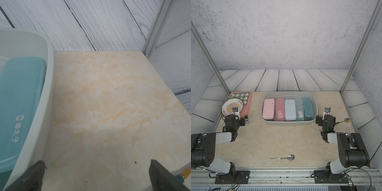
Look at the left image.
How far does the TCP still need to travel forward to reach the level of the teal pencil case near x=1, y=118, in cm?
approximately 5.4 cm
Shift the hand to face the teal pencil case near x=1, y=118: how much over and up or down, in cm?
left: 13.1 cm, up: 0.2 cm
